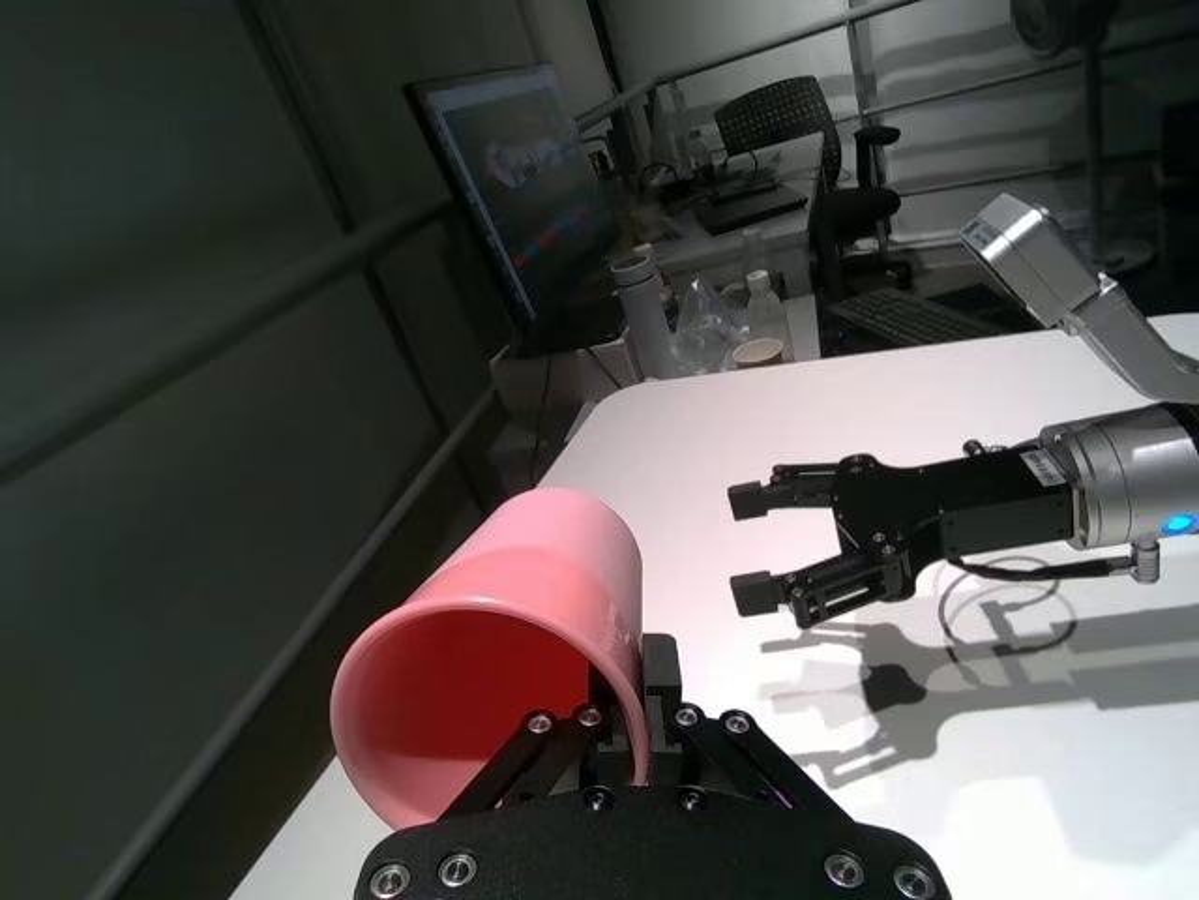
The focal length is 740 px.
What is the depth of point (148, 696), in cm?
86.9
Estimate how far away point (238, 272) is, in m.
1.101
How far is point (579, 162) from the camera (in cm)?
148.5
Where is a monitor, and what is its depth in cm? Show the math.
Position in the image: (501, 132)
Endpoints: (478, 75), (576, 286)
Apparent span = √((576 − 478)² + (286 − 75)²) = 233 px
Real span ≈ 36.2 cm
Distance from the camera = focal length × real span / apparent span = 740 × 36.2 / 233 = 115.0 cm
